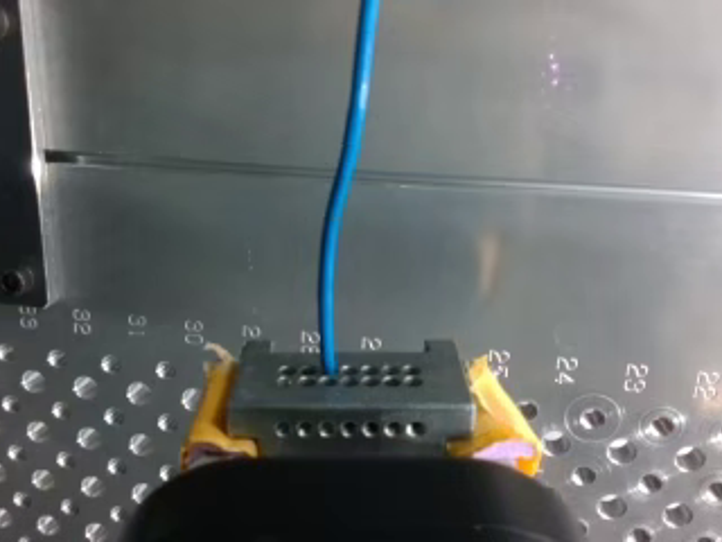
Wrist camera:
Q1. Depth check: is the grey holed block @ [353, 391] in front of the bare metal strip @ [556, 260] from the camera's point of view?
A1. yes

Q2. Tell me the distance between the camera and the point at [32, 520]. Report lengths in meters.
A2. 0.255

Q3. How much distance separates the camera from the point at [55, 197] in meters?
A3. 0.219

Q4. The point at [418, 226] is less than 0.1 meters from camera, true?
A4. no

